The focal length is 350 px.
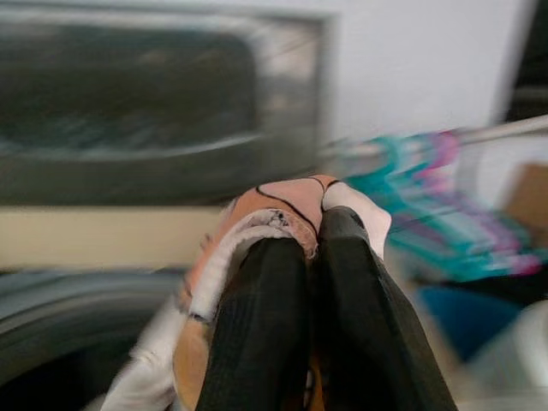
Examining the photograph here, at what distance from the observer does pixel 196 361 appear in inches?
3.01

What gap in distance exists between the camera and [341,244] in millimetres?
68

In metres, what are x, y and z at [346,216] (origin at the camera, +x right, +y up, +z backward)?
(0.017, -0.004, -0.084)

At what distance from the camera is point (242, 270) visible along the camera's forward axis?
0.07 metres

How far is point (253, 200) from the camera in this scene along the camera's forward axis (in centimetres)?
8.8

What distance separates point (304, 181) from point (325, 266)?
0.113ft

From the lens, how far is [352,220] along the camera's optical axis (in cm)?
8.1

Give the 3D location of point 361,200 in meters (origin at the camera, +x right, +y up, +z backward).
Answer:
(0.027, 0.000, -0.106)

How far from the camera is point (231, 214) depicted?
0.10 meters

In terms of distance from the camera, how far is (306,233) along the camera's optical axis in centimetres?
7.4

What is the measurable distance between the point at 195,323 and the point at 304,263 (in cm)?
2.9

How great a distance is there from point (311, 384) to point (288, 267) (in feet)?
0.08

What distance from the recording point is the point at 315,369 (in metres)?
0.07

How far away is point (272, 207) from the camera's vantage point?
0.263 feet

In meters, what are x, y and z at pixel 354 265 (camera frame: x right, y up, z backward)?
(0.015, -0.012, -0.064)
